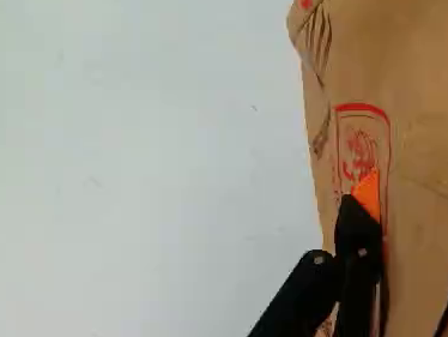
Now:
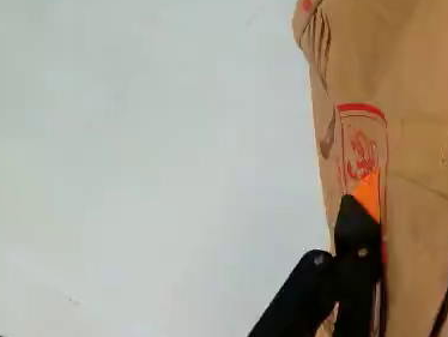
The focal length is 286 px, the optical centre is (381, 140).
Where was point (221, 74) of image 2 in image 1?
[88, 26]
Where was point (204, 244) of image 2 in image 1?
[95, 261]
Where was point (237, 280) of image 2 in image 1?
[148, 302]
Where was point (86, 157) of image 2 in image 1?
out of view
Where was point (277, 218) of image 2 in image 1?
[192, 220]
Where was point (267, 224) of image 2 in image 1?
[179, 229]
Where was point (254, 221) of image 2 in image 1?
[160, 225]
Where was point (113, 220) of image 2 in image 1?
out of view
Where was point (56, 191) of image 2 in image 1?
out of view
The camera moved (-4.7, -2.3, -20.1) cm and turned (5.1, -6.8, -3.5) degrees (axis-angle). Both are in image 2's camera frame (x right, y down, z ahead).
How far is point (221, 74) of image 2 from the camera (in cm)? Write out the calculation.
In image 1: (88, 26)
Lens distortion: too large to triangulate
Depth by eye ≈ 93.1 cm
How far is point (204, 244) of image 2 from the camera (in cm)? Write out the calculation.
In image 1: (95, 261)
Lens distortion: too large to triangulate
Depth by eye ≈ 91.4 cm
